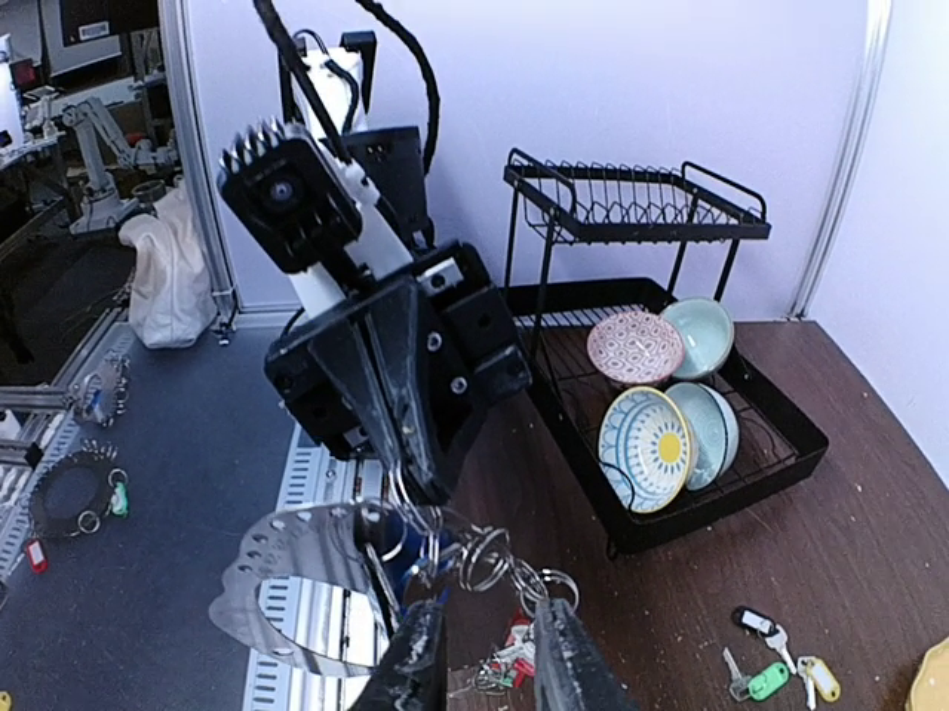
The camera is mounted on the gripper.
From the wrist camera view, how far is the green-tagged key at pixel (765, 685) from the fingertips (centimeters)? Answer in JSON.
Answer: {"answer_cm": 41.1}
